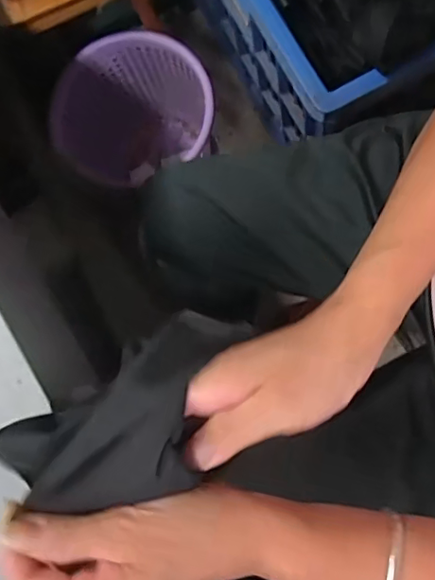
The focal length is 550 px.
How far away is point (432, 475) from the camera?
0.423 meters

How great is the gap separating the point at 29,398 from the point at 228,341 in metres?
0.190

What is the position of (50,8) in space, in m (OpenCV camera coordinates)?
(-0.236, -0.404, 0.785)

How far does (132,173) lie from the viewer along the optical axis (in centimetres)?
118.7

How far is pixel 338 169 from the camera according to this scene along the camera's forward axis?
0.489 meters

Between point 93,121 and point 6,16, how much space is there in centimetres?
35.5

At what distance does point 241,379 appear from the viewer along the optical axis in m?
0.284

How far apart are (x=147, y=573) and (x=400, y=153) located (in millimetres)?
383

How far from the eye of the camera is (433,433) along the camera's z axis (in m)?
0.441

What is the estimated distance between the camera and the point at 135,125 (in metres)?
1.189

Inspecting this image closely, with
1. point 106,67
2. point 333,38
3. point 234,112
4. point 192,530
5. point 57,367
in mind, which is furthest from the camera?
point 234,112

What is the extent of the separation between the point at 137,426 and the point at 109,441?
16 millimetres

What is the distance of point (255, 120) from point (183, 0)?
0.296 meters

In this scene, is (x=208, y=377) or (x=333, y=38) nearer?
(x=208, y=377)

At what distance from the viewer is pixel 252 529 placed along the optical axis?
0.295 metres

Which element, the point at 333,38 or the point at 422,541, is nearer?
the point at 422,541

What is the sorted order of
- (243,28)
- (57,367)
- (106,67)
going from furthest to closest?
(106,67)
(243,28)
(57,367)

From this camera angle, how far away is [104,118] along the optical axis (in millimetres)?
1156

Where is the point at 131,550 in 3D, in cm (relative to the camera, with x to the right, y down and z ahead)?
(-4.0, 12.5, 28.4)

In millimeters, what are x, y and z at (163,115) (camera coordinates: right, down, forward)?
(-113, -374, 1162)

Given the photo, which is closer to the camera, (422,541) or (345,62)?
(422,541)

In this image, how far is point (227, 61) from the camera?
117.5 cm

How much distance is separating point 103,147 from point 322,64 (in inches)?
23.98
